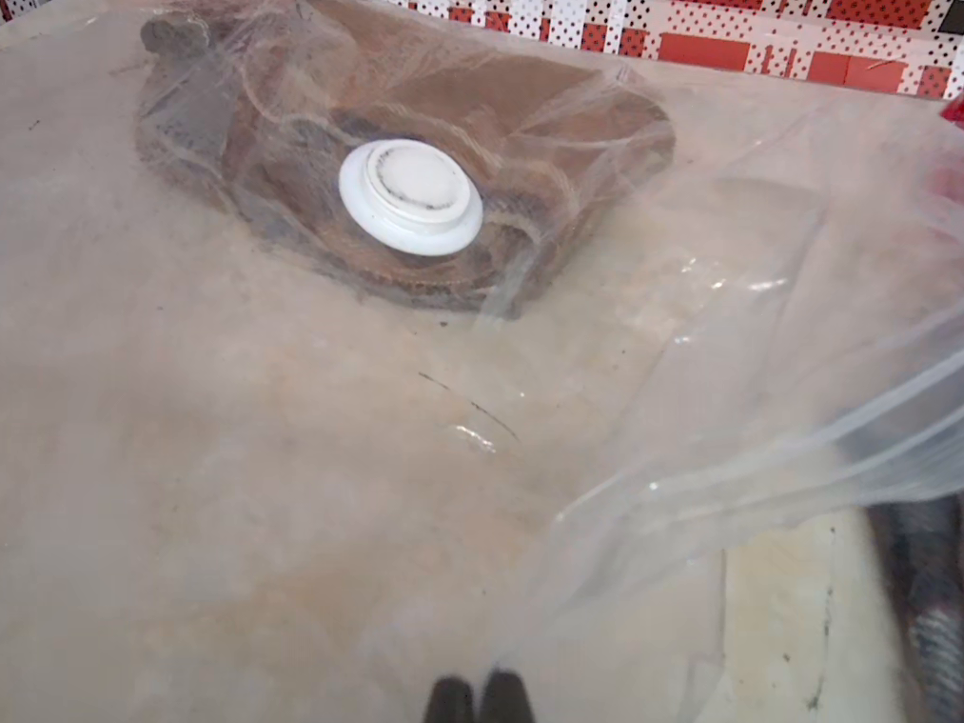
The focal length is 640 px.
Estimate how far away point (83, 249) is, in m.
0.273
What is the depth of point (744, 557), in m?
0.192
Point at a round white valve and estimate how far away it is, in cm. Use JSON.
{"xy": [409, 193], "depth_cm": 24.2}
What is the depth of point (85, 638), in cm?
16.6
